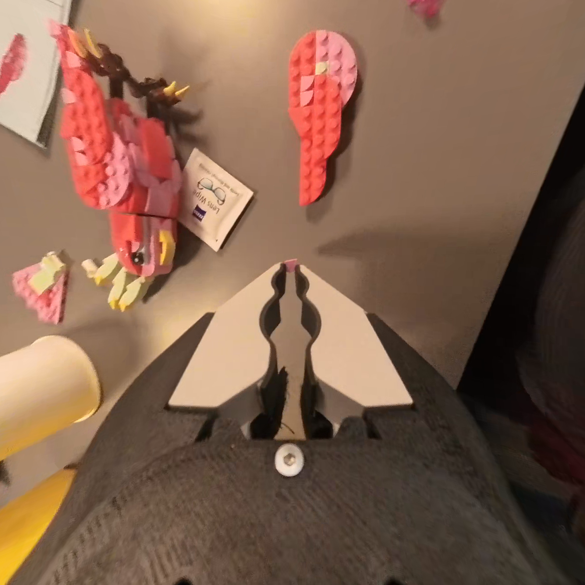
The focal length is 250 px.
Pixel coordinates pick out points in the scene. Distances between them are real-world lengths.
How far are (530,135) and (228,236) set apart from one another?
0.19 metres

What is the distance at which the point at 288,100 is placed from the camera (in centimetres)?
15.7

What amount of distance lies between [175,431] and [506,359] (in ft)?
0.80

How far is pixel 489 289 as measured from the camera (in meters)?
0.15

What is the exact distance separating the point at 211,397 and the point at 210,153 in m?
0.17

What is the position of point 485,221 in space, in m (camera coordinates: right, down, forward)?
(0.114, -0.042, 0.145)

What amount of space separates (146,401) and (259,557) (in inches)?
1.74

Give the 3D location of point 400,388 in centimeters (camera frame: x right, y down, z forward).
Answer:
(3.0, 2.7, 6.8)

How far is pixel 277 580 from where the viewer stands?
3.7 cm

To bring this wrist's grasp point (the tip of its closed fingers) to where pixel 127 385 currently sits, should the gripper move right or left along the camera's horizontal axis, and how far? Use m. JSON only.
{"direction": "left", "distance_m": 0.151}

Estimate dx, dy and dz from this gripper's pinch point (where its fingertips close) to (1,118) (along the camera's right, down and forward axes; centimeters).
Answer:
(-24.0, -12.8, 5.0)

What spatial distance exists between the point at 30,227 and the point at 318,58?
0.887 ft

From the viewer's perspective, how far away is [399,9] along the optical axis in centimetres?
13.7

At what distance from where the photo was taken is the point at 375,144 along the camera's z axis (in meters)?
0.15

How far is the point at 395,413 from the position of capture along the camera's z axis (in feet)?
0.21

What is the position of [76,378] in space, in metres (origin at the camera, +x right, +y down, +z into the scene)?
(-0.189, 0.076, 0.215)

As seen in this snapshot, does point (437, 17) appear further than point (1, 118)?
No

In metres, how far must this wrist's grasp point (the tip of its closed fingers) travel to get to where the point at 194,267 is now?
0.09

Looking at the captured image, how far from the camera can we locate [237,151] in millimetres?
169

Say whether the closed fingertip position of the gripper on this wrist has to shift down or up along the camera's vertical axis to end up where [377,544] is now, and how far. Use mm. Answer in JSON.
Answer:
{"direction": "down", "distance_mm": 56}

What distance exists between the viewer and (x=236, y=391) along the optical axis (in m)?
0.07

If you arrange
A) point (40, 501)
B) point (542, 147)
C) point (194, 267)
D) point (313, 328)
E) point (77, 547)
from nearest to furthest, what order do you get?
point (77, 547) → point (313, 328) → point (542, 147) → point (194, 267) → point (40, 501)

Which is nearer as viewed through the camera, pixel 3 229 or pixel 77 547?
pixel 77 547

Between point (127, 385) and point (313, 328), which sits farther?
point (127, 385)

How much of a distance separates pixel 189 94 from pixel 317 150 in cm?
10.3

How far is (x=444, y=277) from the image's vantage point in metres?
0.15

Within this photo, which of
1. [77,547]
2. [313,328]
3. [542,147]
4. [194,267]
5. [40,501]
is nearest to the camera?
[77,547]
